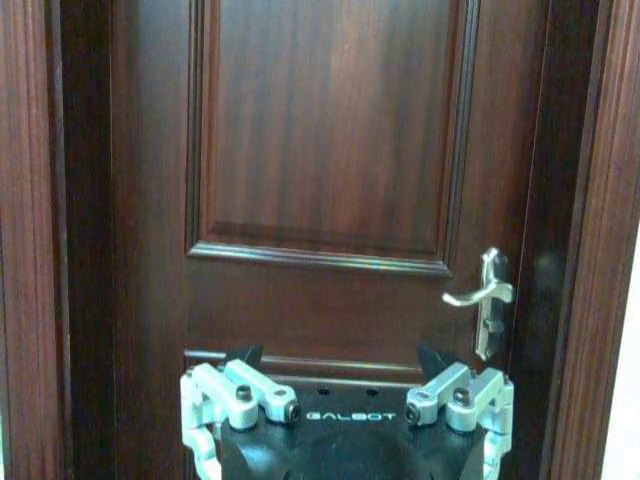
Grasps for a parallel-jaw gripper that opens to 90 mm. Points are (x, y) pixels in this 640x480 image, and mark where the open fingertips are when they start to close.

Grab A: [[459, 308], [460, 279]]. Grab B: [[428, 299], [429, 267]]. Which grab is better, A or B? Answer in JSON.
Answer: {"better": "A", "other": "slips"}

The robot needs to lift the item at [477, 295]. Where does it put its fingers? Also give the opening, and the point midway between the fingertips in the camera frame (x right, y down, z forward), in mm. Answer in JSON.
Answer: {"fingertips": [[468, 309], [469, 271]], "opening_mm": 46, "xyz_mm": [236, 58, 522]}

